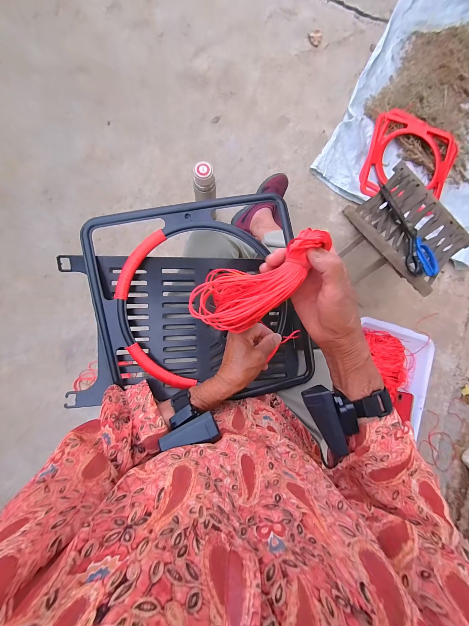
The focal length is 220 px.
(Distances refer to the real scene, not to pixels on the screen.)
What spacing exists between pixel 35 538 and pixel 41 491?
0.051 metres

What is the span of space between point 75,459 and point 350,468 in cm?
31.7

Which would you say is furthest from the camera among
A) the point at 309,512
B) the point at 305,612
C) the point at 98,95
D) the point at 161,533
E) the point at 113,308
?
the point at 98,95

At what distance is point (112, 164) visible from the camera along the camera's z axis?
804 millimetres

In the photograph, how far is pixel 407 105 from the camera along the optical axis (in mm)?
948

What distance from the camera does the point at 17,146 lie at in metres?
0.750

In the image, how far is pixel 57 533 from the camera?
180 mm

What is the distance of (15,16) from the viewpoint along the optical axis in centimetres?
83.6

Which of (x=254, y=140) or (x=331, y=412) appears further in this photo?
(x=254, y=140)

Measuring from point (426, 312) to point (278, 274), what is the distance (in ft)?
3.384

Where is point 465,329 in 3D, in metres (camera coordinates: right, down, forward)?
(0.992, 0.073, 0.965)

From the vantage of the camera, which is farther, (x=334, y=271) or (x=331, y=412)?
(x=331, y=412)

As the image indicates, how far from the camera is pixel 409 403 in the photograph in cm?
80.0

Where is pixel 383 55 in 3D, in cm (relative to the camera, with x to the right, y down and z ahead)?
(65.8, -113.8, 99.2)

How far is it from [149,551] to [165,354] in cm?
24.7

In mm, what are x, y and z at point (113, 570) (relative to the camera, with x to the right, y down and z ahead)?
(-83, 176, 153)

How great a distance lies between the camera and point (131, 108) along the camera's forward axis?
83.6 cm

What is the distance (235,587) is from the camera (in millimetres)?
142

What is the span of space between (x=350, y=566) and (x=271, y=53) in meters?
1.477

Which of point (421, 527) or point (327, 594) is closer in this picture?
point (327, 594)

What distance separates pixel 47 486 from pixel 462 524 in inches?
56.24

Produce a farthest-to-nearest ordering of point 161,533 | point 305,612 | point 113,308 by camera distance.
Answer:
point 113,308 > point 161,533 > point 305,612

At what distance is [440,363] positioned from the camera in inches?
36.50
